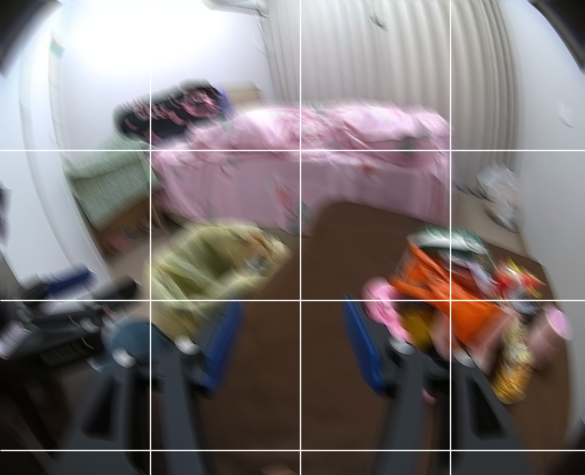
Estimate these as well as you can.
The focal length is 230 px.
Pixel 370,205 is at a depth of 46.3 cm.
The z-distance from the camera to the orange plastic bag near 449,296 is 14.1 cm.
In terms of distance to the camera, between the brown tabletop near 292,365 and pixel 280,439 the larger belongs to the brown tabletop near 292,365.
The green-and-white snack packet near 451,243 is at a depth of 17.7 cm.
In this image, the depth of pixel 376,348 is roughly 7.4 cm.
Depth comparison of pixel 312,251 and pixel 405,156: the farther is pixel 405,156.
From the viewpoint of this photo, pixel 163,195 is 148.9 cm away.
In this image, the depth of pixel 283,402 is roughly 16.9 cm.
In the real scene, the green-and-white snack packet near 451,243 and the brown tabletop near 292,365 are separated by 19.4 cm, point to point.
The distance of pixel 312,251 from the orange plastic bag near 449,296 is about 22.3 cm.
